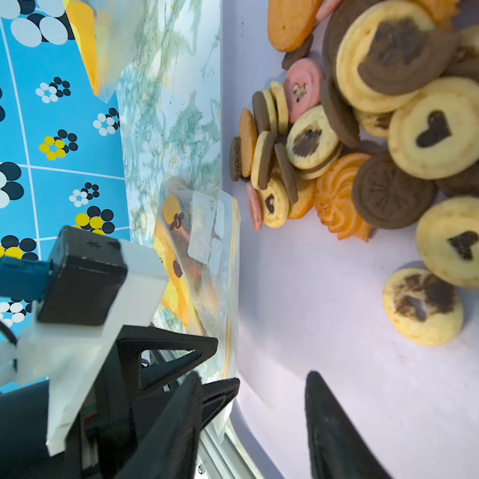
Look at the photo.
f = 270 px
sideways + vertical offset from gripper axis to the ziploc bag near column 107, row 22
1) 18 centimeters left; 16 centimeters up 2) 18 centimeters right; 16 centimeters down 3) 18 centimeters left; 16 centimeters down 4) 18 centimeters right; 16 centimeters up
1

What forward distance along the gripper's pointing direction separates the fingertips from the ziploc bag near column 107, row 22?
1) 36 centimeters 2) 70 centimeters
1

